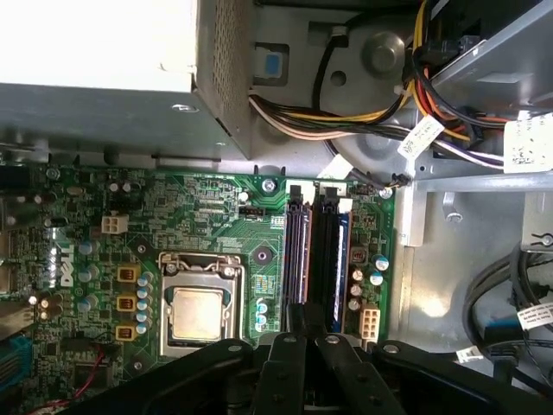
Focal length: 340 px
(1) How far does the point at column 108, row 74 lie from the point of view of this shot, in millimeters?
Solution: That's 66 millimeters.
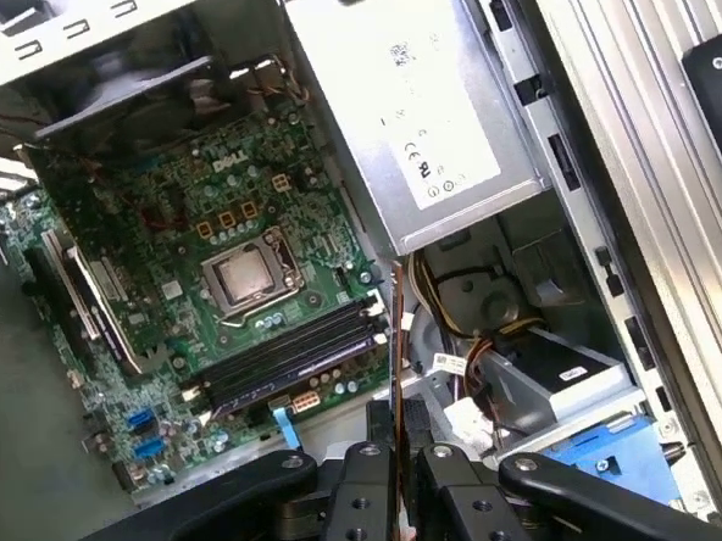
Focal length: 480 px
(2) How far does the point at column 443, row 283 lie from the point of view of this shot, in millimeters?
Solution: That's 383 millimeters.
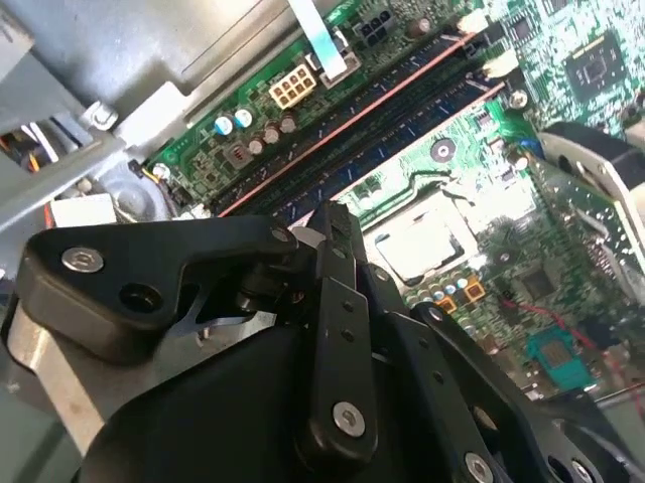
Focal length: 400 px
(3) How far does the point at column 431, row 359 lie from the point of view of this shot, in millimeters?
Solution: That's 85 millimeters.
